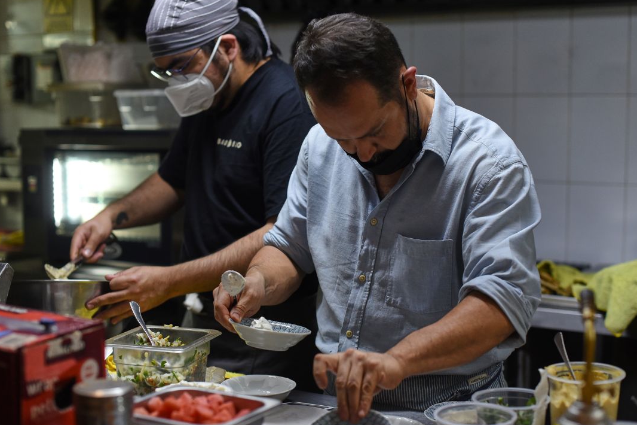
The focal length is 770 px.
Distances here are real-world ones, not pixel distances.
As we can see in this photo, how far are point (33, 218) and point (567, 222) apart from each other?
7.84 feet

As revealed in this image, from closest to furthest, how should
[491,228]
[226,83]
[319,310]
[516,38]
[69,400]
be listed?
1. [69,400]
2. [491,228]
3. [319,310]
4. [226,83]
5. [516,38]

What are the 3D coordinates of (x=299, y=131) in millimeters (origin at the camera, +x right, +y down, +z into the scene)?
(-59, -247, 2365)

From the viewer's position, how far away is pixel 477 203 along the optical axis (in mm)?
1654

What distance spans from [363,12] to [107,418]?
273 cm

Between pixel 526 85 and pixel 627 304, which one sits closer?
pixel 627 304

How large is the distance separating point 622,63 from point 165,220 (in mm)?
1957

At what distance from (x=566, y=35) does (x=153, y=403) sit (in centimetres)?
248

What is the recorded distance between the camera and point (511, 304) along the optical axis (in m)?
1.54

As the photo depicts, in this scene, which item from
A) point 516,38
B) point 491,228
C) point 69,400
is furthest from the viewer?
point 516,38

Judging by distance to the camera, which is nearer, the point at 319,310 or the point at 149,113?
the point at 319,310

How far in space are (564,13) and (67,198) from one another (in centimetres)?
235

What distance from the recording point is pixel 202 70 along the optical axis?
7.92 ft

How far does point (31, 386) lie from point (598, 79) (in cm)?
262

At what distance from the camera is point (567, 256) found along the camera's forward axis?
3.26m

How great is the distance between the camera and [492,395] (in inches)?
56.9

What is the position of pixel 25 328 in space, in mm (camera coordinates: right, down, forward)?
(-478, 189, 1263)

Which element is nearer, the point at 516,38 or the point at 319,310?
the point at 319,310

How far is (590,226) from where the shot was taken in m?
3.20

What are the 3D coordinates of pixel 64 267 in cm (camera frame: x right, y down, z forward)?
(-77, 17, 236)

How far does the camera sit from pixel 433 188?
1717 millimetres

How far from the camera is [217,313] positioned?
5.87ft

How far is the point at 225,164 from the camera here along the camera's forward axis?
2432 mm
